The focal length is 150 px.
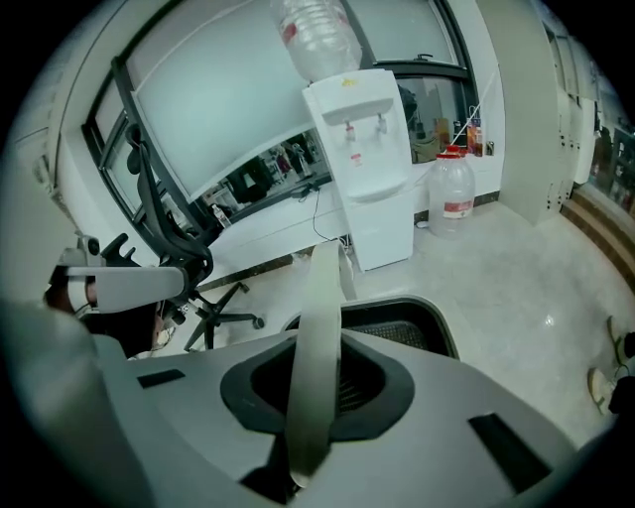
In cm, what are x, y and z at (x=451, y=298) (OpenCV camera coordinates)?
(58.2, 19.6, 52.8)

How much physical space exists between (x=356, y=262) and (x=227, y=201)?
1.279 meters

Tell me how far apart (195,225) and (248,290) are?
31.17 inches

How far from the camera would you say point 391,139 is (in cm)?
41.0

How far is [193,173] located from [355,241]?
1375mm

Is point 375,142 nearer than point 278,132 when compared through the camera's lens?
Yes

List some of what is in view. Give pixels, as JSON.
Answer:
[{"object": "handle", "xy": [317, 337]}]

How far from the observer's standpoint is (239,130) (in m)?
0.795

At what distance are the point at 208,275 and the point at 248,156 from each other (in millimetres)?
867

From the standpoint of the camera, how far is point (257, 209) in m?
1.152

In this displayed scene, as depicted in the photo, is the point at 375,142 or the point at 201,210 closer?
the point at 375,142

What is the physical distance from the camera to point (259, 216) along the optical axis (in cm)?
102.6

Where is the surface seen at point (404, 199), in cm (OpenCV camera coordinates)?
(33.6, -21.9, 54.1)

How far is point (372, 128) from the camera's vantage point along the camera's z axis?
39.1cm

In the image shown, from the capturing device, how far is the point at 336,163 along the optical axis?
46.4 cm

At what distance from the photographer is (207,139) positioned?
78.5 cm

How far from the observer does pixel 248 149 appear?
0.891 m
